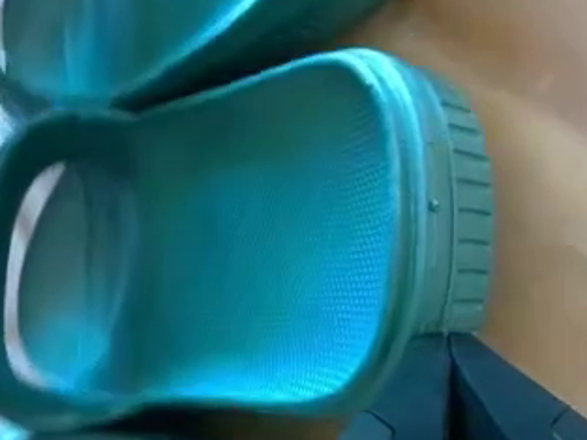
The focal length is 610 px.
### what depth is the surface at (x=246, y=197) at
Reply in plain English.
The surface at (x=246, y=197) lies at roughly 16.5 cm from the camera.

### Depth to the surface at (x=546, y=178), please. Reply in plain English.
The surface at (x=546, y=178) is at a depth of 11.9 cm.

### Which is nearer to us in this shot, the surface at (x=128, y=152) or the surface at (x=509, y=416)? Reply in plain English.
Between the surface at (x=128, y=152) and the surface at (x=509, y=416), the one closer to the camera is the surface at (x=509, y=416).

